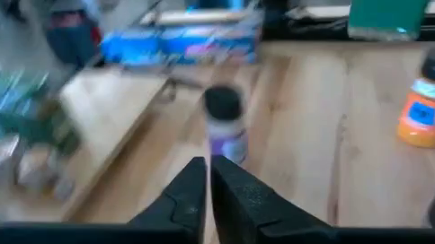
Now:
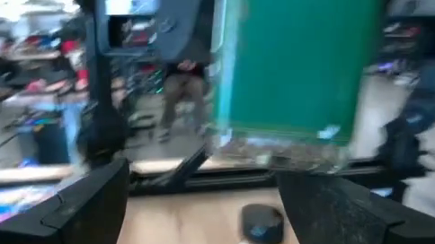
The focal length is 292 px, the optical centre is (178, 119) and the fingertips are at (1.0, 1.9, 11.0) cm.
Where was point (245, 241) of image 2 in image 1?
[422, 79]
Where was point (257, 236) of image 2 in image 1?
out of view
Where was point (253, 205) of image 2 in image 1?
out of view
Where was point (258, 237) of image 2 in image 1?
out of view
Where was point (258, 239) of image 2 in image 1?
out of view
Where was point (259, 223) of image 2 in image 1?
out of view
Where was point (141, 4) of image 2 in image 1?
out of view
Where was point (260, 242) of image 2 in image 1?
out of view
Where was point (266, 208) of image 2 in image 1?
out of view
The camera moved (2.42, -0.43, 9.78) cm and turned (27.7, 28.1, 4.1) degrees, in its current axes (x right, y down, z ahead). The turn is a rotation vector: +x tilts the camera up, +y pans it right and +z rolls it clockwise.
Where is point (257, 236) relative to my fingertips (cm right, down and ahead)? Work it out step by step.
Same point in image 1: out of view, so can't triangulate
Depth by eye ≈ 27.8 cm
Right of the camera ≈ 7.6 cm
Down from the camera ≈ 11.3 cm
Offset = (right, down, depth) − fingertips = (7.6, 11.3, 27.8) − (1.0, 1.9, 11.0) = (6.6, 9.4, 16.8) cm
Is that point where the fingertips would close? no
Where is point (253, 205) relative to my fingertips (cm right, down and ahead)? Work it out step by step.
Same point in image 1: out of view, so can't triangulate
Depth by eye ≈ 31.2 cm
Right of the camera = (x − centre x) × depth / focal length = (253 − 178) × 31.2 / 292 = 8.0 cm
Down from the camera = (y − centre y) × depth / focal length = (205 − 119) × 31.2 / 292 = 9.2 cm
Offset = (right, down, depth) − fingertips = (8.0, 9.2, 31.2) − (1.0, 1.9, 11.0) = (7.0, 7.3, 20.2) cm
Is that point where the fingertips would close? no
